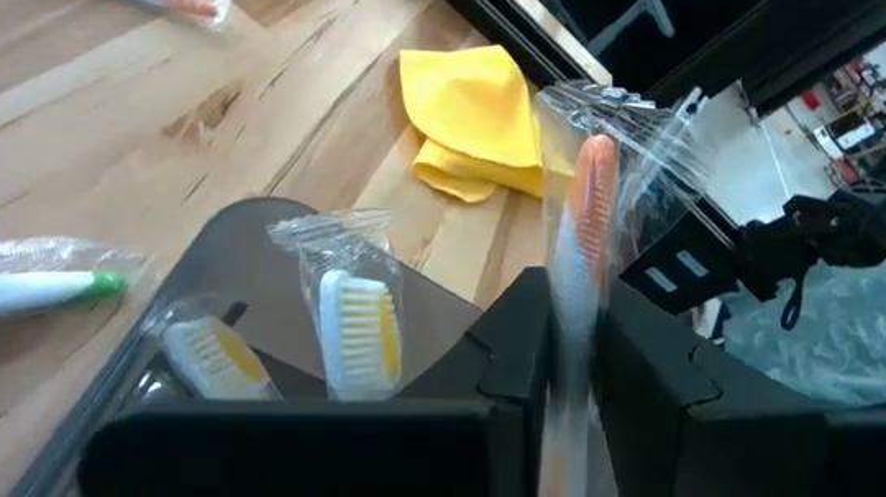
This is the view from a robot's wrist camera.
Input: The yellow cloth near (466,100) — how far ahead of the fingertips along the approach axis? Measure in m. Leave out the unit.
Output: 0.279
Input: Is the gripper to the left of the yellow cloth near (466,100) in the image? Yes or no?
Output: No
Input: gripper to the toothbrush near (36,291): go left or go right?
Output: left
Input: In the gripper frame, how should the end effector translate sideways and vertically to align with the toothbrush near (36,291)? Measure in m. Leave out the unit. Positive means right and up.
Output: (-0.163, -0.028)
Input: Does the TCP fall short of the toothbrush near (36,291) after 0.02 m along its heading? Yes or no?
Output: Yes
